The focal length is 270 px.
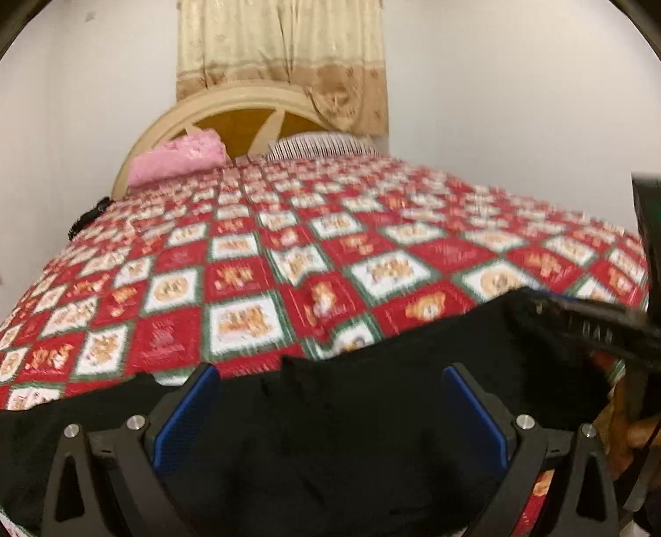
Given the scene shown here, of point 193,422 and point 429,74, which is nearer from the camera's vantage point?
point 193,422

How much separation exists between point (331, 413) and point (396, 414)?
3.9cm

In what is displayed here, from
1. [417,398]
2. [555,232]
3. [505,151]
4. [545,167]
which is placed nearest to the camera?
[417,398]

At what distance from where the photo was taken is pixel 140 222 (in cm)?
64.9

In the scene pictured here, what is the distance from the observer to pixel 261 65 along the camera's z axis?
4.593 ft

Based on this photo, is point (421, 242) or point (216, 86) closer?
point (421, 242)

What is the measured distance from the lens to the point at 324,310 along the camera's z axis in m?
0.273

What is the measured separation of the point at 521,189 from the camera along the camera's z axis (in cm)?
128.6

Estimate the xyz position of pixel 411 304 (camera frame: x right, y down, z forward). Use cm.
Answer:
(7.7, 3.4, 24.8)

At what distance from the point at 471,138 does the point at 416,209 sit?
151.5 cm

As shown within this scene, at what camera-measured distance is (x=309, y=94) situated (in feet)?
5.065

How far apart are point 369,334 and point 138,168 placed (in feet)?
4.905

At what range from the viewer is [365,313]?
0.252m

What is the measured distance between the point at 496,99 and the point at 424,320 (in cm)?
180.3

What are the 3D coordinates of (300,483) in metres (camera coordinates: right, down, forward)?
(-0.016, 0.111, 0.106)

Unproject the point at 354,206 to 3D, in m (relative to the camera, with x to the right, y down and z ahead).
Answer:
(0.050, -0.130, 0.555)

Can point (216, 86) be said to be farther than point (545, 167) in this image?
Yes

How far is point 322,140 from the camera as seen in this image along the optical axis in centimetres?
147.9

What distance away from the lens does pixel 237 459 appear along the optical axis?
0.118 metres

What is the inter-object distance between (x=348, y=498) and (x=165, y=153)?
5.151 ft

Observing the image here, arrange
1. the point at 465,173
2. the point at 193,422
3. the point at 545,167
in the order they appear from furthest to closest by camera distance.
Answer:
the point at 465,173 → the point at 545,167 → the point at 193,422

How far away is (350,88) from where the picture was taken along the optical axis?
62.87 inches

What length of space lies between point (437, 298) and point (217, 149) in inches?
56.47
